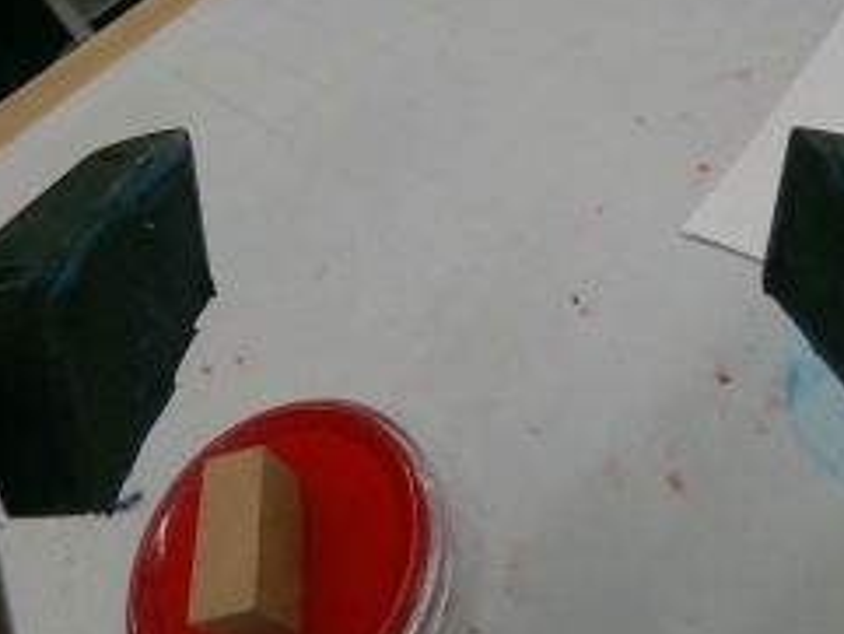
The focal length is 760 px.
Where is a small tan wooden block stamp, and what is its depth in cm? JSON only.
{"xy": [250, 541], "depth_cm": 15.5}
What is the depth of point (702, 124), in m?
0.24
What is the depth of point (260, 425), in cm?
20.2
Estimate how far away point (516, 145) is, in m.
0.27
